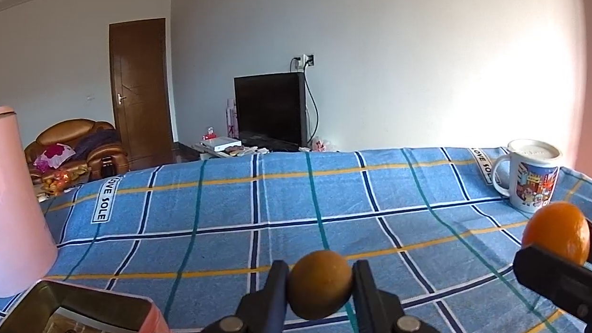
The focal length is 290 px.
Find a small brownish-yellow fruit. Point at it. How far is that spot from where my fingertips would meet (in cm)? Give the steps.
Where the fingertips would meet: pixel (319, 271), depth ≈ 13.1 cm
Small brownish-yellow fruit: pixel (320, 284), depth ≈ 10.4 cm
Forward = object depth − fingertip depth = 10.4 − 13.1 = -2.7 cm
Right of the fingertips ≈ 0.0 cm
Down from the fingertips ≈ -0.2 cm
Straight-line distance = √(forward² + right² + down²) = √((-2.7)² + 0.0² + (-0.2)²) = 2.7 cm
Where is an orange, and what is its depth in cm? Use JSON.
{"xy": [556, 234], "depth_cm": 8.8}
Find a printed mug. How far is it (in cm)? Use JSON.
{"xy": [530, 175], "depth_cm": 34.4}
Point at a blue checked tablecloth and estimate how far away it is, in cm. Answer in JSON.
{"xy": [328, 213], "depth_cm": 36.6}
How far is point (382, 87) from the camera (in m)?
1.35
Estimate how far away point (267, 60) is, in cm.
193.1
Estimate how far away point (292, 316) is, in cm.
21.7
